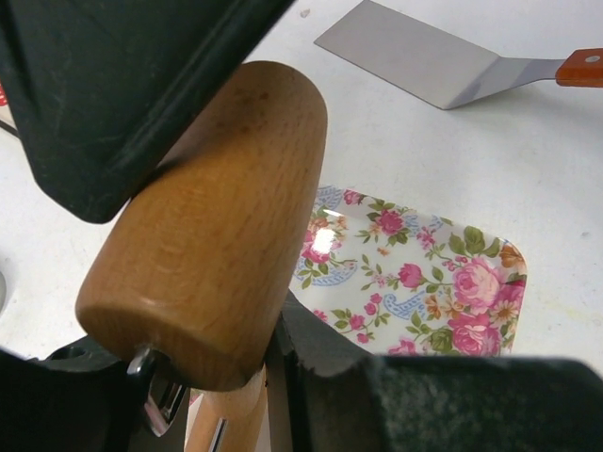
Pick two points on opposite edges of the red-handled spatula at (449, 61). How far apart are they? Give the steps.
True size ≈ 21.3 cm
Opposite edges: (317, 39), (601, 87)
Size in the image = sqrt((601 - 317)^2 + (87 - 39)^2) = 288 px
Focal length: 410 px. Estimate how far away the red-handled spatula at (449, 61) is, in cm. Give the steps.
Distance = focal length * true size / size in the image = 410 * 21.3 / 288 = 30.3 cm
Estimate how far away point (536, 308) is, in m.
0.229
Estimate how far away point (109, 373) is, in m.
0.057
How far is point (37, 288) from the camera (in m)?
0.306
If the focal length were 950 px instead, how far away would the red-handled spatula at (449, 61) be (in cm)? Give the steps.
Distance = focal length * true size / size in the image = 950 * 21.3 / 288 = 70.3 cm
